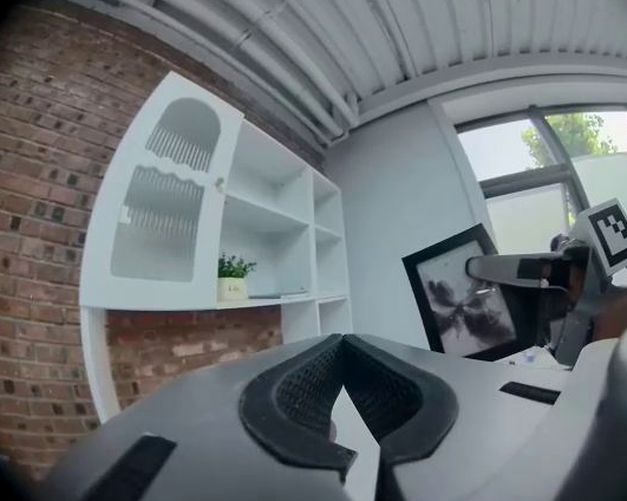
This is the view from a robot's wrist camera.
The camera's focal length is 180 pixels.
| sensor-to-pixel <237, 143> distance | 67 centimeters |
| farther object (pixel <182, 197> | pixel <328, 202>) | pixel <328, 202> |
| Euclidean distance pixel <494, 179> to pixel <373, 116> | 111 centimeters |
